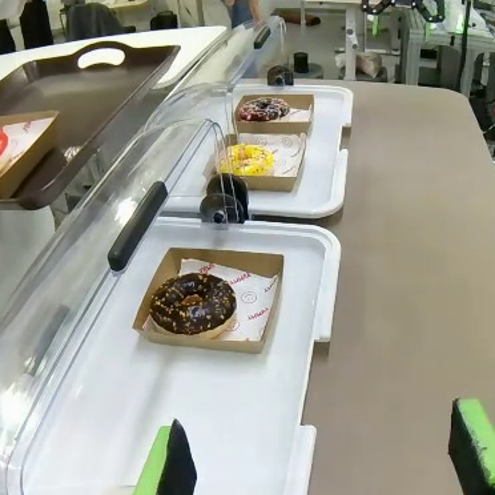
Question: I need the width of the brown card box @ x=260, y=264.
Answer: Approximately 15.0 centimeters.

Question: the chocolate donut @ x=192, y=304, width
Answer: Approximately 9.0 centimeters.

